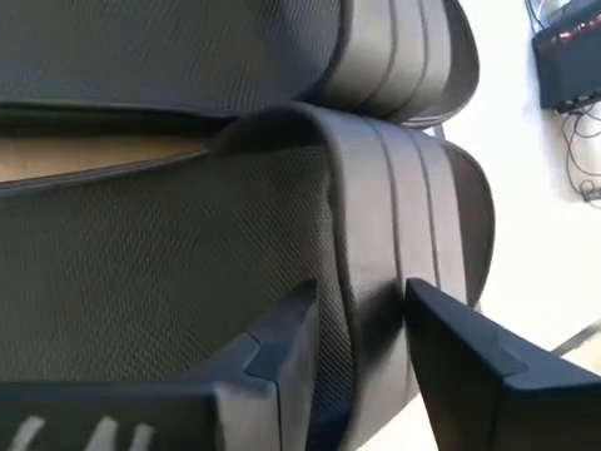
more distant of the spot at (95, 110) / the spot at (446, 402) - the spot at (95, 110)
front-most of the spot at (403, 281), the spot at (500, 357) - the spot at (500, 357)
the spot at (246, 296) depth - 142 mm
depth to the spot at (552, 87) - 2436 mm
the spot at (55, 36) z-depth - 115 mm
